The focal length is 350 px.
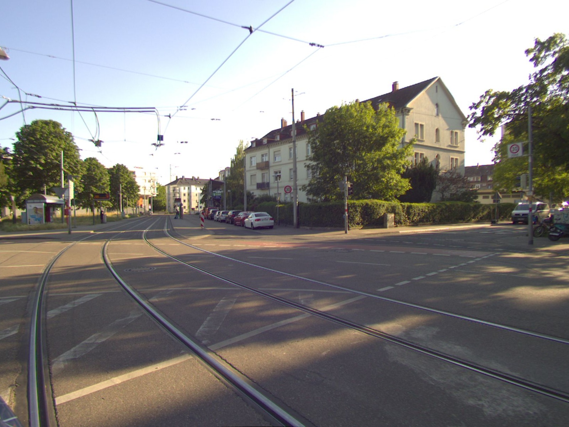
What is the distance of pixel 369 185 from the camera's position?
94.9 ft

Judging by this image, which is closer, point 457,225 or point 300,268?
point 300,268

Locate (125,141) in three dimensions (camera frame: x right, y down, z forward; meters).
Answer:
(-8.83, -3.88, 19.08)

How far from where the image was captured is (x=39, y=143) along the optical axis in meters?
42.6

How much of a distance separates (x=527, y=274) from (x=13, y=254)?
15654 millimetres

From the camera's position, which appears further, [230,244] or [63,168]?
[63,168]

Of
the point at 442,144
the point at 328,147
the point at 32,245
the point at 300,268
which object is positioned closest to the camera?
the point at 300,268

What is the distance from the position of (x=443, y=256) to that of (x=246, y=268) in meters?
6.42

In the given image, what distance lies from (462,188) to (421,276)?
41742 mm

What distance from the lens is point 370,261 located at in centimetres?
1038

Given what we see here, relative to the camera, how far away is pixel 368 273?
8330mm

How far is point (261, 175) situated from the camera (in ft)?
220

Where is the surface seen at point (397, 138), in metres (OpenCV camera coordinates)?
(9.27, -6.05, 30.01)

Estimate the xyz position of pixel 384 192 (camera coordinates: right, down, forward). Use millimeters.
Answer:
(8228, -1681, 29933)

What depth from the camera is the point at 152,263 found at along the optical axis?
9839 millimetres

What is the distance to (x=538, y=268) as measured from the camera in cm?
919

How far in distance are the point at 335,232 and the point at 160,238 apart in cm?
1129

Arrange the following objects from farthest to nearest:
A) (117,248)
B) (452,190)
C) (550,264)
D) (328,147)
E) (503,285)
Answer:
1. (452,190)
2. (328,147)
3. (117,248)
4. (550,264)
5. (503,285)

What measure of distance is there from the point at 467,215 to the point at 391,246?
922 inches

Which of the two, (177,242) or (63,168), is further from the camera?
(63,168)

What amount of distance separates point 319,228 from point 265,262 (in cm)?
1558

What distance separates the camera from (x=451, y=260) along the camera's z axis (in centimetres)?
1070

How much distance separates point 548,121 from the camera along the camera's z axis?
1706 centimetres
